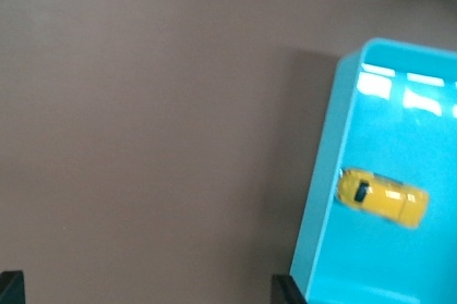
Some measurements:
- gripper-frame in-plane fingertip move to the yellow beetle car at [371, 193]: 23 cm to the right / 5 cm down
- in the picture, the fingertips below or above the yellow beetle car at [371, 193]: below
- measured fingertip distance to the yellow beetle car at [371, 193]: 38 cm
